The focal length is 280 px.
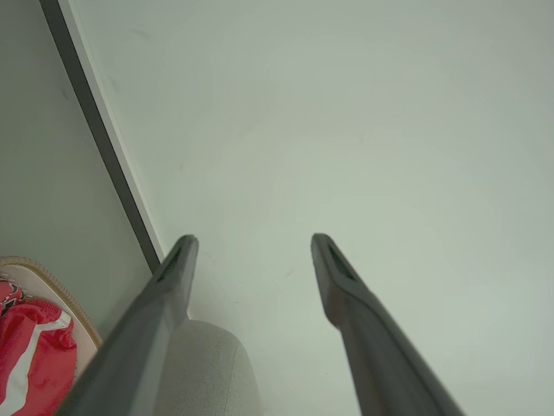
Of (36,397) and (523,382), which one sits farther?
(523,382)

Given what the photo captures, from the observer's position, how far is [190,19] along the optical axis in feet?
1.726

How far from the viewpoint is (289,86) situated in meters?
0.581

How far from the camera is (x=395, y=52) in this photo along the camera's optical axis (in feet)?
1.794

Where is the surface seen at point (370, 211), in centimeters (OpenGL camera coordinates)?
(22.7, -0.8, -71.9)

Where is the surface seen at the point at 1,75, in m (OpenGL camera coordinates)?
(-0.470, 0.229, -0.427)

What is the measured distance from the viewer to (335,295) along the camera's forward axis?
0.275 feet

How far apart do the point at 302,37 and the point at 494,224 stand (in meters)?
0.622

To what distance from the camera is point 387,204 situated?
0.706m

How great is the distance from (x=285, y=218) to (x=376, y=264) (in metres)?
0.288

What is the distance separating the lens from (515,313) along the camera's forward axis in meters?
0.864

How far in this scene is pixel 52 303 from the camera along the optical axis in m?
0.369

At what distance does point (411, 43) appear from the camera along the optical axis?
53.8cm

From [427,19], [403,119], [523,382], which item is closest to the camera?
[427,19]

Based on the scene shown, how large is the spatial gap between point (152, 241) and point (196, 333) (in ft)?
0.980

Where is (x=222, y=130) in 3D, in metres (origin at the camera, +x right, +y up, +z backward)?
(-0.123, 0.174, -0.632)

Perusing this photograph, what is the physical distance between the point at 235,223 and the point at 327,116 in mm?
352

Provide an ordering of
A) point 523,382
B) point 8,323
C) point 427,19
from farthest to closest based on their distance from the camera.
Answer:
point 523,382 → point 427,19 → point 8,323

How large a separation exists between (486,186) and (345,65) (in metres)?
0.422

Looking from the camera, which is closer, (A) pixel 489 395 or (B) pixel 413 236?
(B) pixel 413 236

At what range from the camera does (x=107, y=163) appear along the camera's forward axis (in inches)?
26.78

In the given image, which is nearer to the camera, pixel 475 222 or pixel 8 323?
pixel 8 323

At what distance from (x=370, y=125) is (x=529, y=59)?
0.288 m
